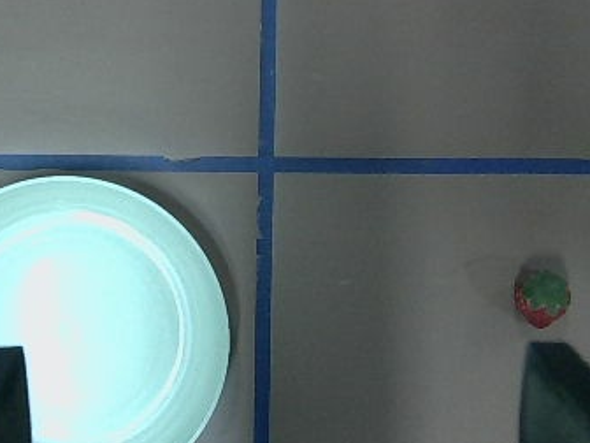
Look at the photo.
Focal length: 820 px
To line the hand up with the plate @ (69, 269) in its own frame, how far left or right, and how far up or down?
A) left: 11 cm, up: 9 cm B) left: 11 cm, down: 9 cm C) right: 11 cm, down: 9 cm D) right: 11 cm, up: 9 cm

B) left: 11 cm, down: 9 cm

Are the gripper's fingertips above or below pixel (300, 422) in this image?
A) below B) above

B) above

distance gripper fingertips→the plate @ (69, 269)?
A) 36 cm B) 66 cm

A) 36 cm

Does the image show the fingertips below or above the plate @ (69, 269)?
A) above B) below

B) below

